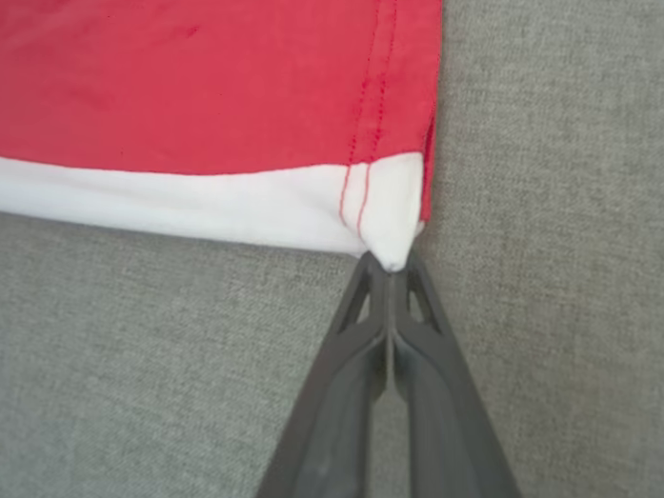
camera depth of point (x=127, y=473)	121mm
camera depth of point (x=288, y=8)	140mm
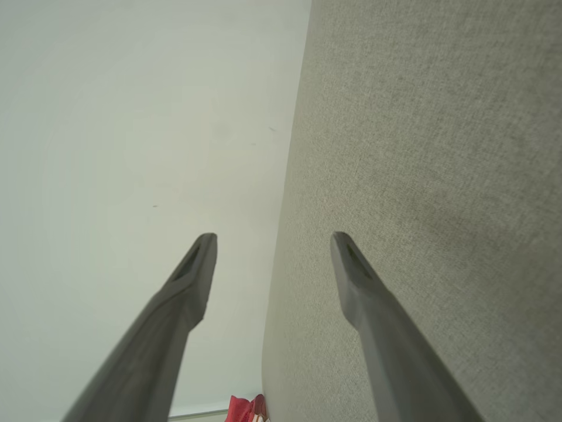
camera depth of point (x=333, y=70)	236mm
camera depth of point (x=477, y=170)	112mm
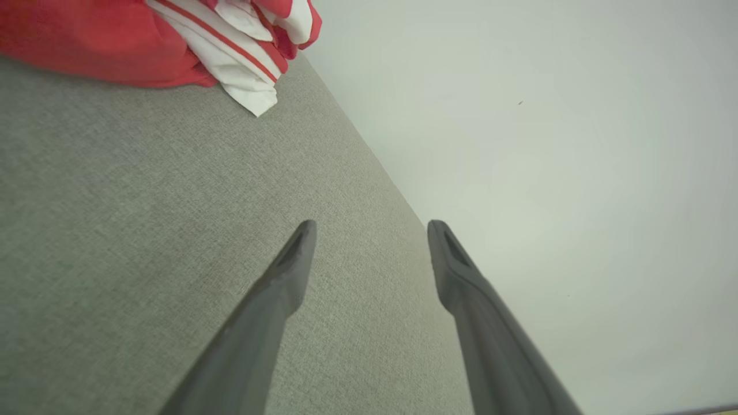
camera depth of point (x=108, y=292)	113mm
camera depth of point (x=535, y=247)	665mm
